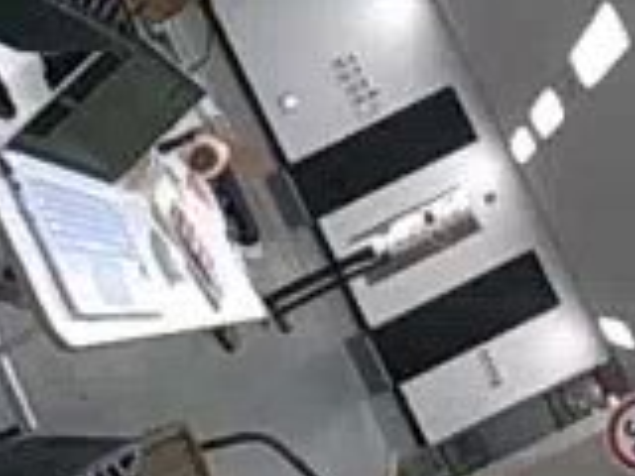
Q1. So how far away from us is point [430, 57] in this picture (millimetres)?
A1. Estimated at 8351 millimetres.

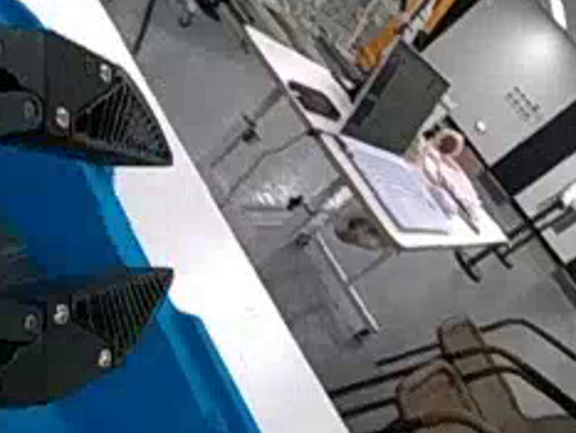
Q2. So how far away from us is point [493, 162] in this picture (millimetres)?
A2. Estimated at 8035 millimetres.

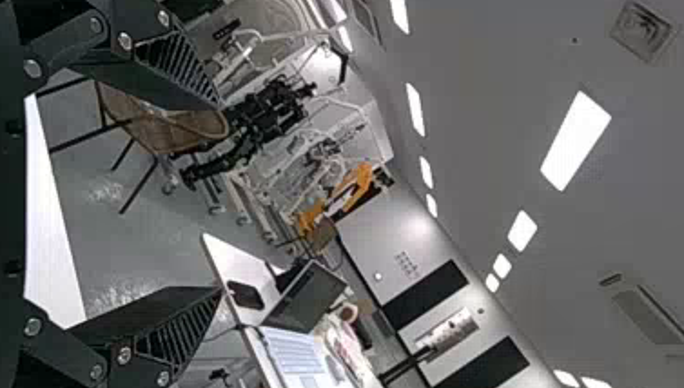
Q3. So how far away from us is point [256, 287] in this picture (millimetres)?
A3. Estimated at 1280 millimetres.

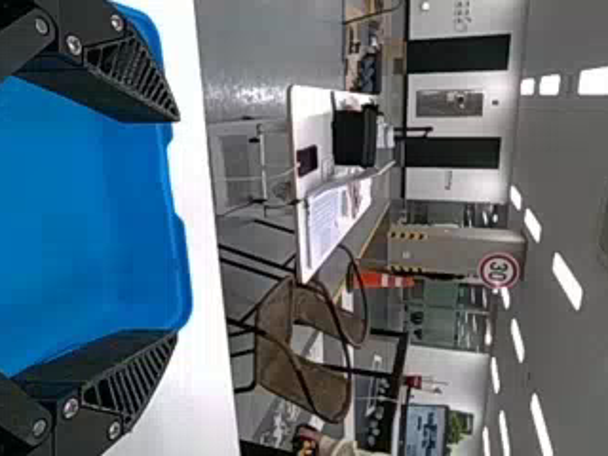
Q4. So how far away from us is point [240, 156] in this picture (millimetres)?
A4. Estimated at 2360 millimetres.

